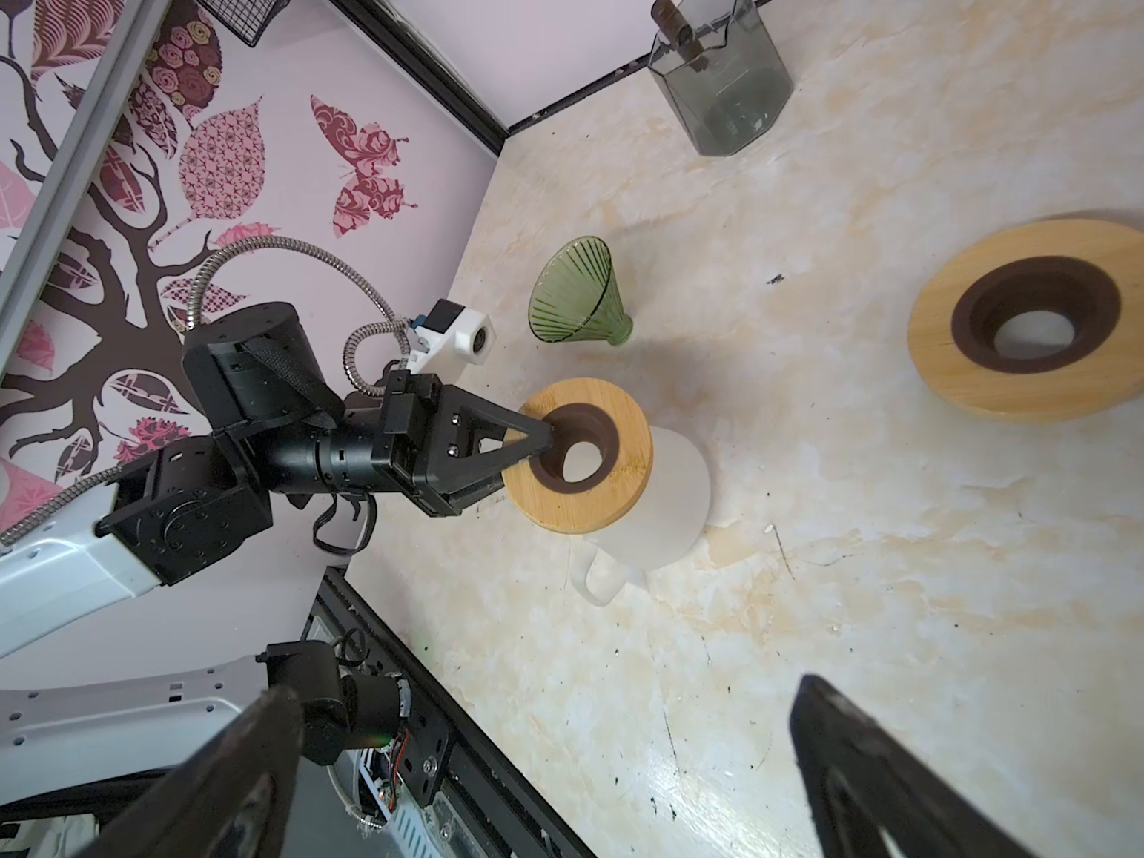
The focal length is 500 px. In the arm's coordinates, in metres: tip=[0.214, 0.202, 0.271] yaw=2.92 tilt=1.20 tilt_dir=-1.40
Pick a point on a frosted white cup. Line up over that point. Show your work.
Frosted white cup: at (650, 535)
Where the gripper would land: (896, 737)
Error right in the image ≈ -0.102 m
Error up in the image ≈ 0.115 m
Image right, in the arm's axes = (cos(yaw), sin(yaw)) = (cos(2.92), sin(2.92)) = (-0.976, 0.220)
Image up, in the arm's axes = (-sin(yaw), cos(yaw)) = (-0.220, -0.976)
Move = error right × image right + error up × image up = -0.102 × (-0.976, 0.220) + 0.115 × (-0.220, -0.976) = (0.074, -0.135) m
Target = tip + move = (0.214, 0.202) + (0.074, -0.135) = (0.288, 0.067) m
Distance to move = √(0.074² + (-0.135)²) = 0.154 m
Lined up before moving (within 0.02 m)? 0.154 ≥ 0.02, so no
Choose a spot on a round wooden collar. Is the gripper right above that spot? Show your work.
Round wooden collar: at (591, 412)
Where the gripper would land: (896, 737)
Error right in the image ≈ -0.092 m
Error up in the image ≈ 0.174 m
Image right, in the arm's axes = (cos(yaw), sin(yaw)) = (cos(2.92), sin(2.92)) = (-0.976, 0.220)
Image up, in the arm's axes = (-sin(yaw), cos(yaw)) = (-0.220, -0.976)
Move = error right × image right + error up × image up = -0.092 × (-0.976, 0.220) + 0.174 × (-0.220, -0.976) = (0.052, -0.190) m
Target = tip + move = (0.214, 0.202) + (0.052, -0.190) = (0.266, 0.012) m
Distance to move = √(0.052² + (-0.190)²) = 0.197 m
Lined up (within 0.02 m)? 0.197 ≥ 0.02, so no
